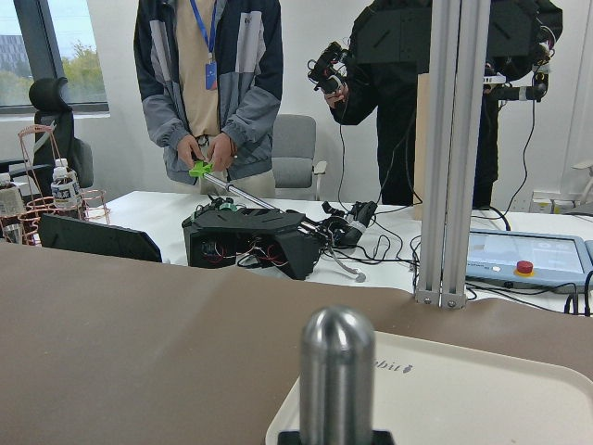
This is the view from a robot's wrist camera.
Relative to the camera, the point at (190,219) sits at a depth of 1.11 meters.
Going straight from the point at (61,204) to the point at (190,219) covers 0.37 meters.
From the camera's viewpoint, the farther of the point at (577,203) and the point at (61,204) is the point at (577,203).
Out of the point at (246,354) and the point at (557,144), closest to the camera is the point at (246,354).
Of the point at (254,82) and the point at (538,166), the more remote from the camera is the point at (538,166).
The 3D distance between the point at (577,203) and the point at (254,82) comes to 1.85 meters.
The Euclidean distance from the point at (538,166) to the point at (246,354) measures 2.26 meters.
